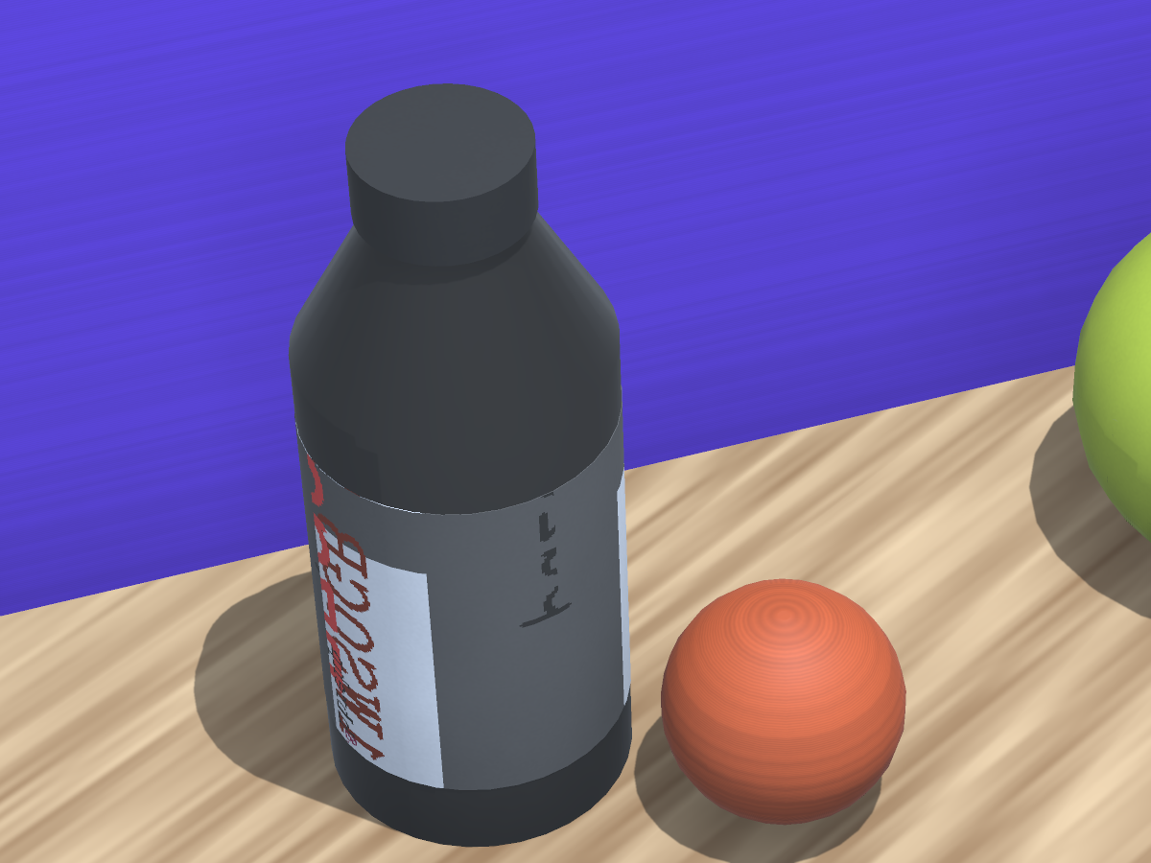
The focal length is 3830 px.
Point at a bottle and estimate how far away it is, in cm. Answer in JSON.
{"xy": [463, 484], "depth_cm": 61.5}
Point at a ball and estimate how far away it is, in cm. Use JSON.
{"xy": [783, 702], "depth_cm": 64.7}
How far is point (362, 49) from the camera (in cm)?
65.9
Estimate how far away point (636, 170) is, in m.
0.695
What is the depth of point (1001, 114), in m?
0.713
